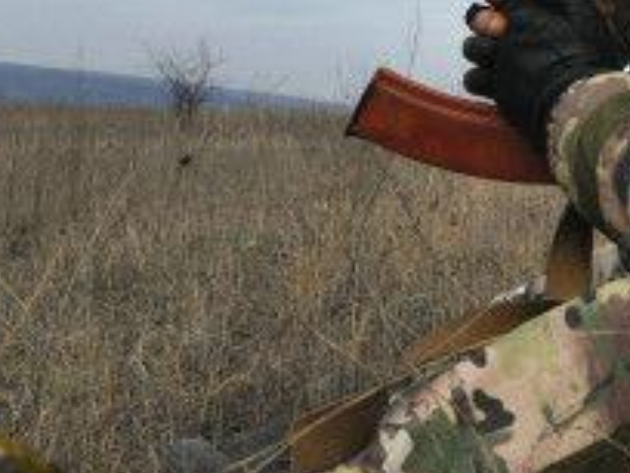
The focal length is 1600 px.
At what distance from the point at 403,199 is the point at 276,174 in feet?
10.8

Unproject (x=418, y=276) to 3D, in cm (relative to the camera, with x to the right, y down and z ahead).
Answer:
(34, 13, 527)

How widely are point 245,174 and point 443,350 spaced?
679 centimetres

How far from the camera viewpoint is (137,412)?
156 inches

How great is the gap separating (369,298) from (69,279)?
102cm

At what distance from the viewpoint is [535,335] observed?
2.32 metres

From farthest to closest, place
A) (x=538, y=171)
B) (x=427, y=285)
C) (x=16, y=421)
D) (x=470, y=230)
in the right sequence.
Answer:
(x=470, y=230)
(x=427, y=285)
(x=16, y=421)
(x=538, y=171)

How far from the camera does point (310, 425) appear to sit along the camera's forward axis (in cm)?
250

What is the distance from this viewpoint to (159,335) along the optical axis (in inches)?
188

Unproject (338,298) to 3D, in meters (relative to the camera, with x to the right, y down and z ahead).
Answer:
(0.08, 0.20, 5.18)

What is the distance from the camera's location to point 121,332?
15.7ft

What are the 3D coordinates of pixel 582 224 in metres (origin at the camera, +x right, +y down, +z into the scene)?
(0.49, -0.02, 2.90)

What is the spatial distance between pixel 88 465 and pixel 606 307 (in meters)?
1.57

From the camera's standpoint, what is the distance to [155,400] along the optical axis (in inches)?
160

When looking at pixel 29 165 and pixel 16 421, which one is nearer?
pixel 16 421

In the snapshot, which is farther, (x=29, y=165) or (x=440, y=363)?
(x=29, y=165)

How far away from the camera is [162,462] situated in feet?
12.0

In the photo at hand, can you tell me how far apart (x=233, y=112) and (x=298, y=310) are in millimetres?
13378

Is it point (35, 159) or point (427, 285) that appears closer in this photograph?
point (427, 285)

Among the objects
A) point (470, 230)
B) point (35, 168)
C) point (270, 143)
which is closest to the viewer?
point (470, 230)

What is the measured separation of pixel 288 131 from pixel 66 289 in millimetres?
8721

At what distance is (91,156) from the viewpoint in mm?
9153

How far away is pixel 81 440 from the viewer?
3.62 metres
